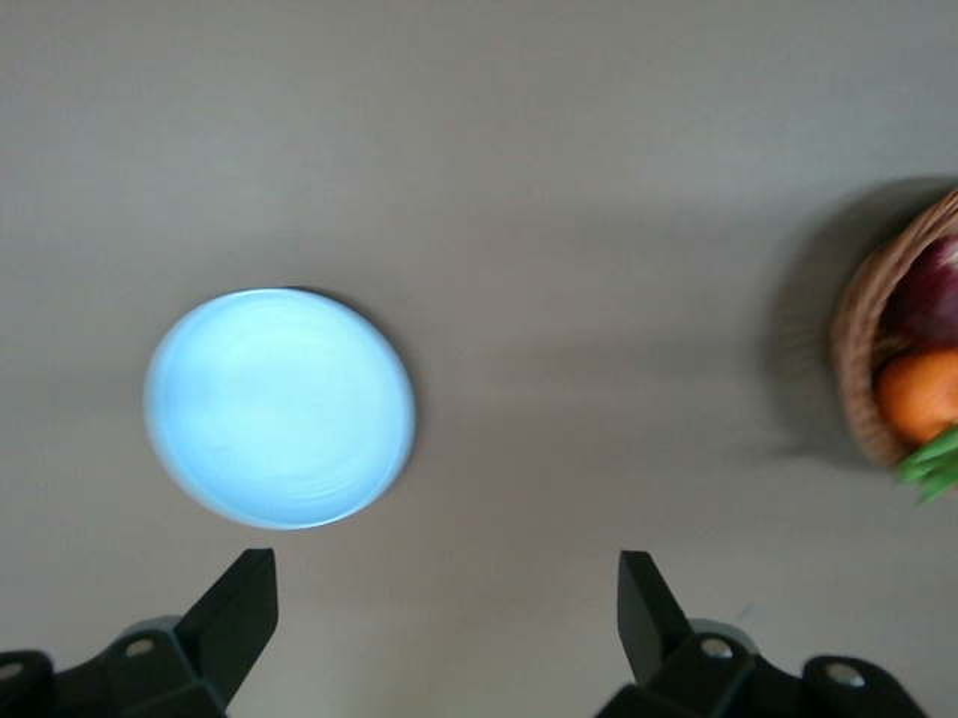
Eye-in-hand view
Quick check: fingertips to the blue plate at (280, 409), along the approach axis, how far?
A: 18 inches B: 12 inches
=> B
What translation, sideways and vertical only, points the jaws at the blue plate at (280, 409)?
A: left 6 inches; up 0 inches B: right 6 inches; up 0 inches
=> A
